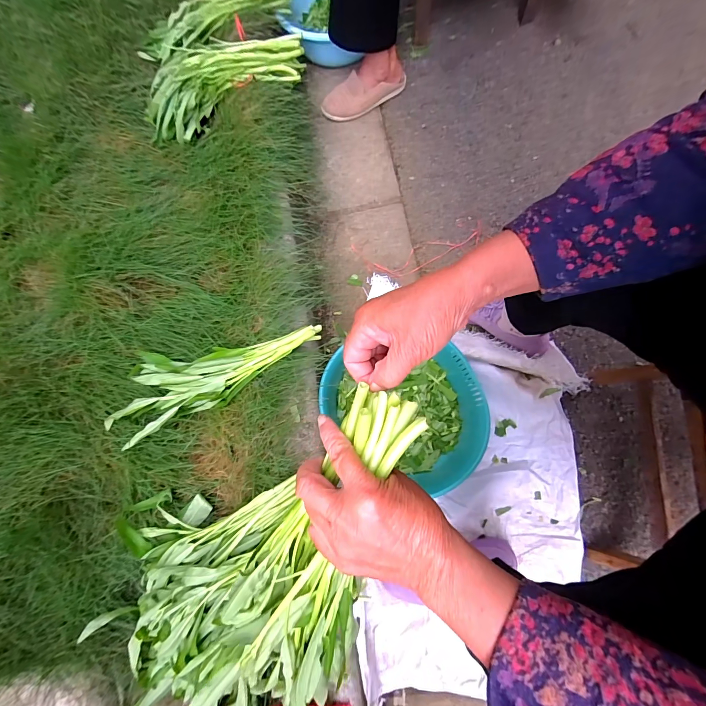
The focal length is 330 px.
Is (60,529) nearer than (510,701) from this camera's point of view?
No

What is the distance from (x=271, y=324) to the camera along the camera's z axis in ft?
2.03

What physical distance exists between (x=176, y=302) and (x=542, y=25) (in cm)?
116.8

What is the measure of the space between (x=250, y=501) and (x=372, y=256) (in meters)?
0.59

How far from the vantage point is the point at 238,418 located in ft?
2.00

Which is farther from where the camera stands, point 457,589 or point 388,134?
point 388,134

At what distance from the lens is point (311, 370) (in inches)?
24.70

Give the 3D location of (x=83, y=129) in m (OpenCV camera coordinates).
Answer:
(-0.694, -0.575, 0.853)

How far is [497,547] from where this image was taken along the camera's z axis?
1.989 ft

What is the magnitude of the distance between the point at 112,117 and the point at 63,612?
1.10 m

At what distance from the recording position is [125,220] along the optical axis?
77.0 centimetres

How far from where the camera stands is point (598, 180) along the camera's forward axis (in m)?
0.23

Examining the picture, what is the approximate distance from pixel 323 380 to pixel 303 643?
342 millimetres

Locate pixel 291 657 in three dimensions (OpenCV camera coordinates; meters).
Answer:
(-0.055, 0.275, 0.299)

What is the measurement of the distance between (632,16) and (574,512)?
1.23m

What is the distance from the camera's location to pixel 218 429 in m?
0.63

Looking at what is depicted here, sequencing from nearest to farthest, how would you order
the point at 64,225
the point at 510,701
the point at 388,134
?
the point at 510,701, the point at 64,225, the point at 388,134

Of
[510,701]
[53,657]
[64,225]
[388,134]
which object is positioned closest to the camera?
[510,701]

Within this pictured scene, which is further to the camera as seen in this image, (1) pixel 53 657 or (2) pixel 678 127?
(1) pixel 53 657

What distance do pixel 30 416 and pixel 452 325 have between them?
812mm

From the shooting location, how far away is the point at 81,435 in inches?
25.35

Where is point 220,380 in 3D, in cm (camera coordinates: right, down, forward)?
(-24.1, 5.0, 60.5)

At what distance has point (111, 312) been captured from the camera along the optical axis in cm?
68.8
